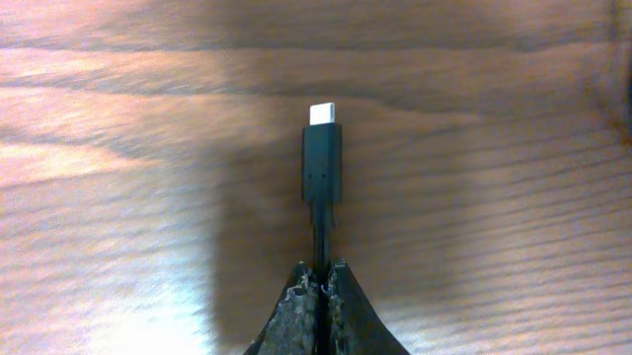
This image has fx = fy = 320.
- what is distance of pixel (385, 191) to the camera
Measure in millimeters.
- 101 mm.
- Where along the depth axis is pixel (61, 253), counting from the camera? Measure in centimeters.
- 10 cm.
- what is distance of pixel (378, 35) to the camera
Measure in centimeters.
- 10 cm.
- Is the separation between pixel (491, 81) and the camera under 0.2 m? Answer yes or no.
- Yes.
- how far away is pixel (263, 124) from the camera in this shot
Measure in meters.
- 0.10 m.
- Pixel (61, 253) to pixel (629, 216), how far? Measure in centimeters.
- 18 cm.
